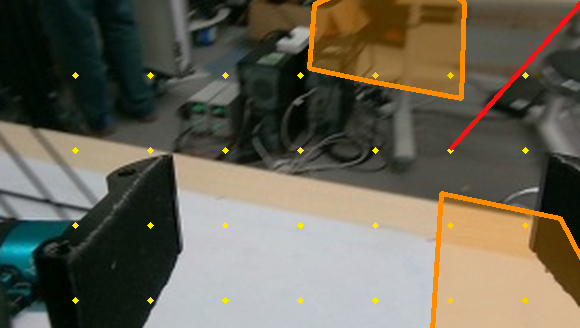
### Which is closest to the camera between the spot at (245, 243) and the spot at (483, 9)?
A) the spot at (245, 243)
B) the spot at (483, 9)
A)

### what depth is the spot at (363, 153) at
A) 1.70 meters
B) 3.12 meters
A)

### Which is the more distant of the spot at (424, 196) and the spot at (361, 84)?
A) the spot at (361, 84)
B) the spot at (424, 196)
A)

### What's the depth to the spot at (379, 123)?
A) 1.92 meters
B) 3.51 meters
A)

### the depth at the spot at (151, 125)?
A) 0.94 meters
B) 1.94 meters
B)

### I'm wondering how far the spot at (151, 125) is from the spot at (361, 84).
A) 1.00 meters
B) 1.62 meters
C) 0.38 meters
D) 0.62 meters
A)

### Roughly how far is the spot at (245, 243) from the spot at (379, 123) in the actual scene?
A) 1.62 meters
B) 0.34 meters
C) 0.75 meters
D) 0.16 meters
A)

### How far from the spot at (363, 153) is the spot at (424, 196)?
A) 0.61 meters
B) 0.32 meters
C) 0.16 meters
B)

